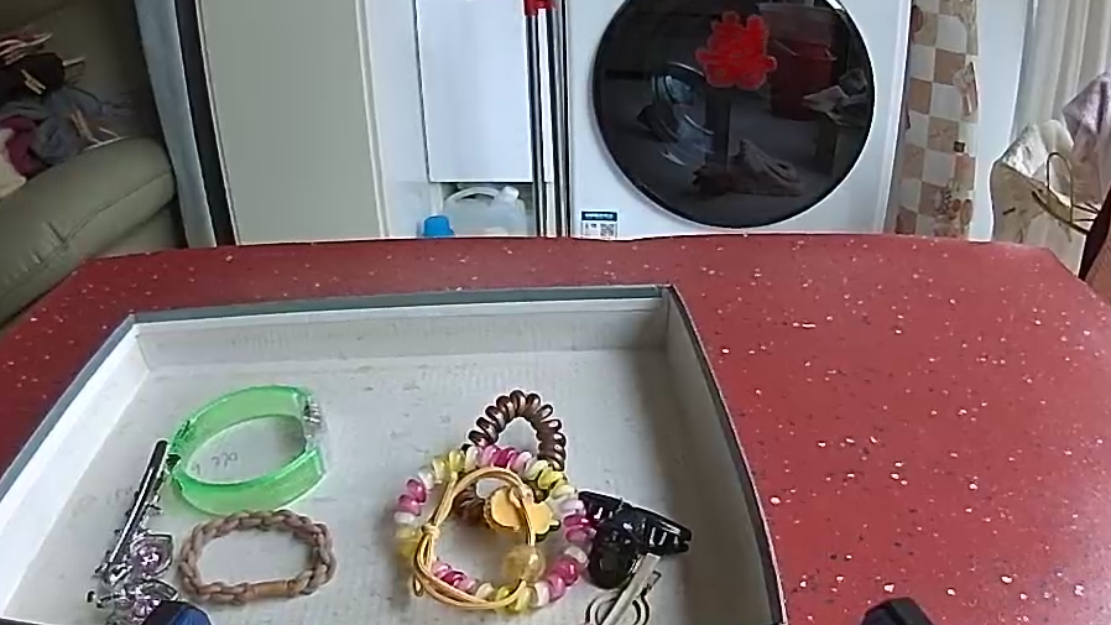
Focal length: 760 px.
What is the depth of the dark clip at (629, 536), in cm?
26.5
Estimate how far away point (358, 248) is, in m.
0.51
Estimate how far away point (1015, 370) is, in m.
0.36
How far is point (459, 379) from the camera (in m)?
0.36
